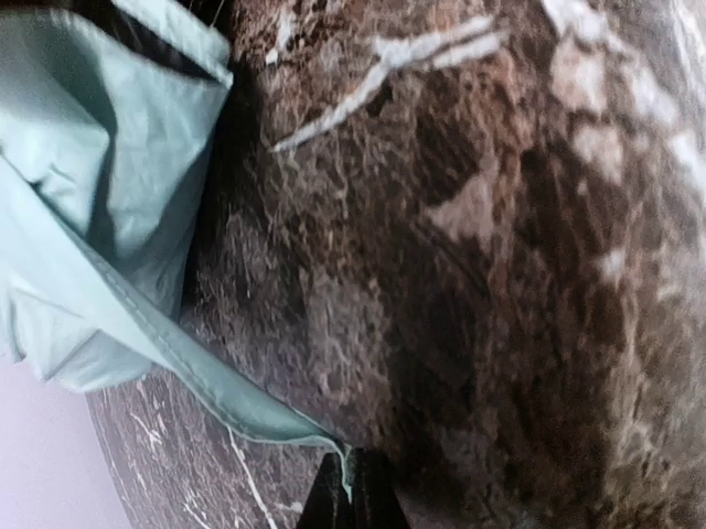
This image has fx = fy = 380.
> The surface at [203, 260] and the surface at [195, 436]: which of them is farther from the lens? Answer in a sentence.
Of the surface at [203, 260] and the surface at [195, 436], the one with the larger depth is the surface at [195, 436].
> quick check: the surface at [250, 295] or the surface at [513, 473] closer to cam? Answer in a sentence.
Between the surface at [250, 295] and the surface at [513, 473], the one that comes first in depth is the surface at [513, 473].
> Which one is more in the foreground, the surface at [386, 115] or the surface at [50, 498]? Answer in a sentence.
Comparing the surface at [386, 115] with the surface at [50, 498], the nearer to the camera is the surface at [386, 115].
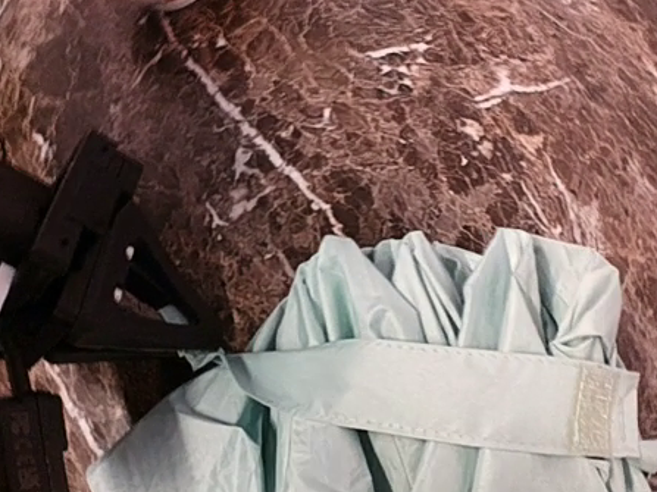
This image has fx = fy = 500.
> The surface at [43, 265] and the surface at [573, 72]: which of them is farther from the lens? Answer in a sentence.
Of the surface at [43, 265] and the surface at [573, 72], the one with the larger depth is the surface at [573, 72].
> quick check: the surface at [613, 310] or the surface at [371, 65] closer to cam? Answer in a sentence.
Between the surface at [613, 310] and the surface at [371, 65], the one that comes first in depth is the surface at [613, 310].
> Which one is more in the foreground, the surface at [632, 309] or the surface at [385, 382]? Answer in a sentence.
Comparing the surface at [632, 309] with the surface at [385, 382], the nearer to the camera is the surface at [385, 382].
